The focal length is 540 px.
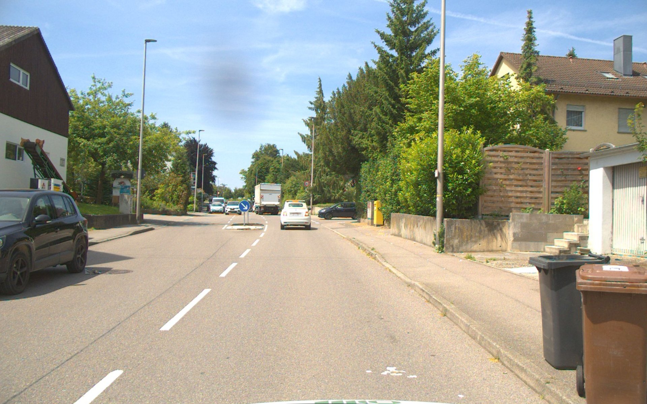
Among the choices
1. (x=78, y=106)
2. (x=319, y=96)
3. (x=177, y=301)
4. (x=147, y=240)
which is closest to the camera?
(x=177, y=301)

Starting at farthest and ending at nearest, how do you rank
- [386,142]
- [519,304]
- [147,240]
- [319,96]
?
[319,96] → [386,142] → [147,240] → [519,304]

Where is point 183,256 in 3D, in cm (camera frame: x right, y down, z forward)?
(-397, 149, 1485)

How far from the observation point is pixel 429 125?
1944 cm

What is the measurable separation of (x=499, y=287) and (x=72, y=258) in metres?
7.99

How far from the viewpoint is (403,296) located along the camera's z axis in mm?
8701

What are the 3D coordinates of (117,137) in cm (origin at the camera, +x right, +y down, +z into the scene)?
(-1233, -339, 3181)

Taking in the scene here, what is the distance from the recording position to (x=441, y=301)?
773 centimetres

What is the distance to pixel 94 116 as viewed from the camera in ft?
108

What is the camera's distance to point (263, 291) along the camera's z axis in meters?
9.09

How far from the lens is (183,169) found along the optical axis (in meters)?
56.0

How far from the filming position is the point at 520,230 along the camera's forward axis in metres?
14.9

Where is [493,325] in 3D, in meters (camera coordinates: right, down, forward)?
(1.87, 1.37, 6.18)

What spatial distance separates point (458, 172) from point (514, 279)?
19.3 feet

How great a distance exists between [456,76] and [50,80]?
1986cm

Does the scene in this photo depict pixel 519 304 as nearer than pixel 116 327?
No

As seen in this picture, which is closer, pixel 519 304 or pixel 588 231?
pixel 519 304

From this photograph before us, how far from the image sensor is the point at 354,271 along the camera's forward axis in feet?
38.0

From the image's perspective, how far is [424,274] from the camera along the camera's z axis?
1078cm

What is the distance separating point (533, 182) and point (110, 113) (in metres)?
26.4

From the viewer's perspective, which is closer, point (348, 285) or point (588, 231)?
point (348, 285)

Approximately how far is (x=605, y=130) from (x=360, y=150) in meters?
13.6

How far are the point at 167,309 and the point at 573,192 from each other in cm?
1209
